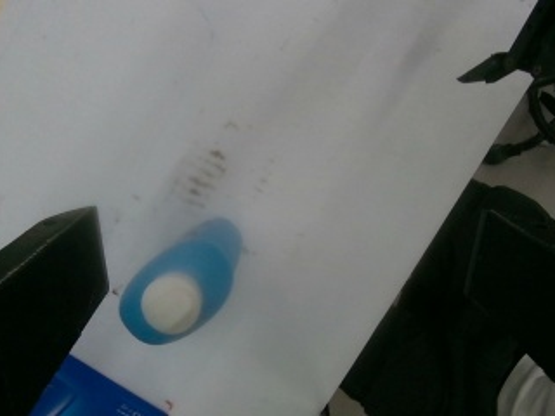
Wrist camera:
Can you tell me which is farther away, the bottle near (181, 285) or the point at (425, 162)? the point at (425, 162)
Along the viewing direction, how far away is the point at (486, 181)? 1.138 meters
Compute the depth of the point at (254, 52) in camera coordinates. 0.382 meters
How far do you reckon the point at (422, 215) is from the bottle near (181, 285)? 0.291 meters
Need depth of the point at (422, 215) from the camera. 0.406 meters
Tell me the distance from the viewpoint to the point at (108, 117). 0.373 meters
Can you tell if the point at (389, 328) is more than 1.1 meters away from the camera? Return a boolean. false
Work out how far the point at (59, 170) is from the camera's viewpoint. 0.372 meters
